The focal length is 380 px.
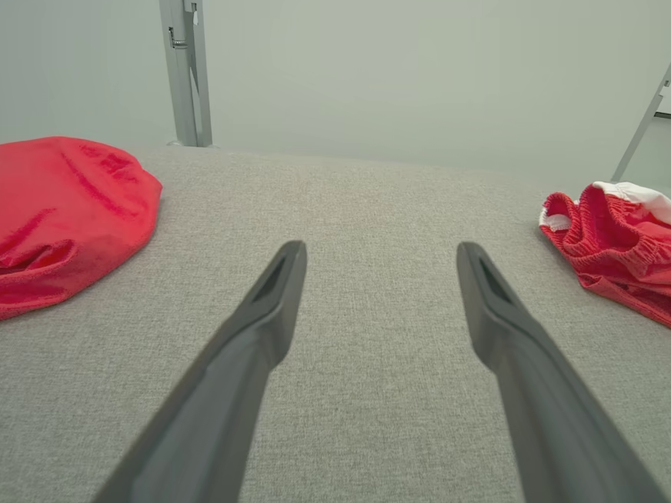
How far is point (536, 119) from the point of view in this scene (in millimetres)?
733

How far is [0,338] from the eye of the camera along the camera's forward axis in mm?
228

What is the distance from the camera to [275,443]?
0.199 m

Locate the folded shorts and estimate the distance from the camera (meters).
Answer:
(653,264), 0.255 meters

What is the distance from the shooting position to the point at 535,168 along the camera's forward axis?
79.6cm

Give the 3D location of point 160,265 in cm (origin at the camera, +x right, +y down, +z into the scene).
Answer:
(-12.4, 1.0, 27.9)

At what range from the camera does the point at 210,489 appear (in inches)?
2.41

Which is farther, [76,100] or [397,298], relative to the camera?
[76,100]

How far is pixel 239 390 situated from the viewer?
0.070 metres

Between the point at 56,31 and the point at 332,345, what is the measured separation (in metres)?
0.717

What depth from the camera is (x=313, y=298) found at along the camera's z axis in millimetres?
264

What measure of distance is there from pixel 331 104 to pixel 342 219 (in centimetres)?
45.0

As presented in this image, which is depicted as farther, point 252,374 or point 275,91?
point 275,91

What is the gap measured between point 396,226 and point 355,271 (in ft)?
0.250

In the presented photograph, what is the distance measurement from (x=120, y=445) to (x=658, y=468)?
296 mm

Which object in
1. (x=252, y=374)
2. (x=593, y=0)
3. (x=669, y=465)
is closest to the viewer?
(x=252, y=374)

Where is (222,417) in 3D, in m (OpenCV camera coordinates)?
(-0.019, 0.028, 0.066)

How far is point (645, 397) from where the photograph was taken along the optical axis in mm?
228
